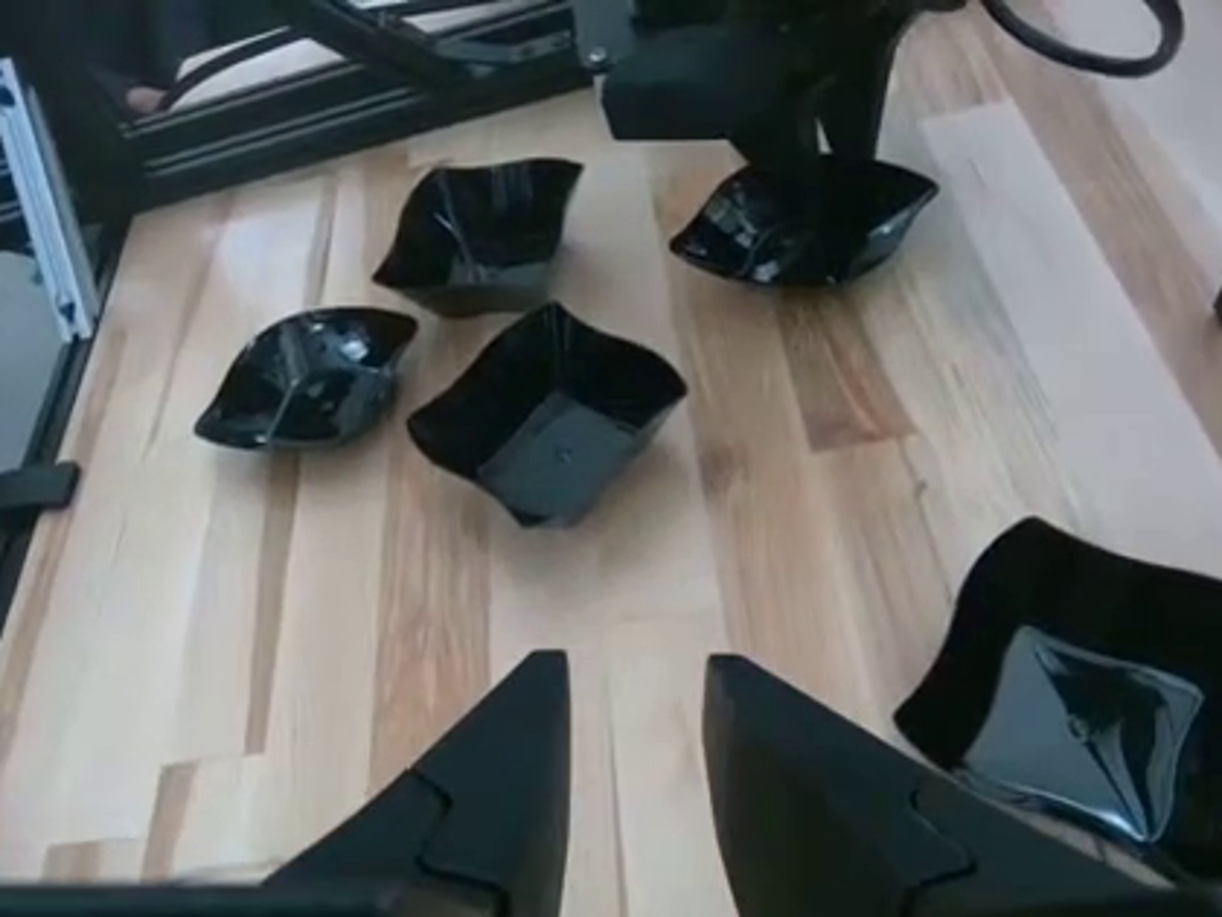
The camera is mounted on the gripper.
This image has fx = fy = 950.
the glossy black dish at pixel (1107, 700) vs the glossy black mini plate at pixel (472, 251), which is further away
Use a full sentence.
Between the glossy black mini plate at pixel (472, 251) and the glossy black dish at pixel (1107, 700), the one that lies farther from the camera is the glossy black mini plate.
How wide does the glossy black mini plate at pixel (472, 251) measure in millimetres? Use a full sentence.
Side to side, the width of the glossy black mini plate at pixel (472, 251) is about 79mm.
